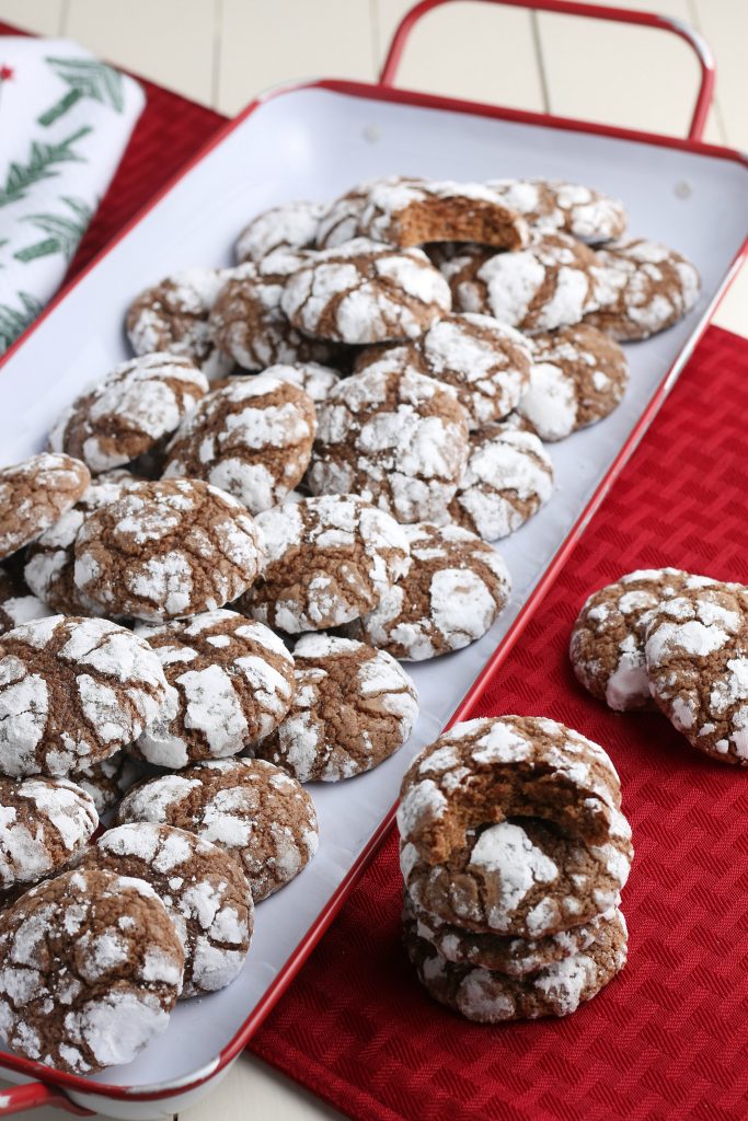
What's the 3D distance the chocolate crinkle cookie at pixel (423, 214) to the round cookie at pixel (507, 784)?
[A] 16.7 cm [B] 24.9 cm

B

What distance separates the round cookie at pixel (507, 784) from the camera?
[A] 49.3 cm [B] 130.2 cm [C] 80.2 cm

A

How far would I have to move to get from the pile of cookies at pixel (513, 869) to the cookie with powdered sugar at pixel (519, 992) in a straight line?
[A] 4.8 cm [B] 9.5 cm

A

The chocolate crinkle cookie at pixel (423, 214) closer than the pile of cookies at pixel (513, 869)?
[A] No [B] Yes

A

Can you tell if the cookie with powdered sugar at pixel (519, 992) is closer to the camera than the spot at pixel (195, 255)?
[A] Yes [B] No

A

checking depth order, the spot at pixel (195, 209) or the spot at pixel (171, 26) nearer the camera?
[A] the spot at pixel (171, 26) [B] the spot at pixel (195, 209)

B

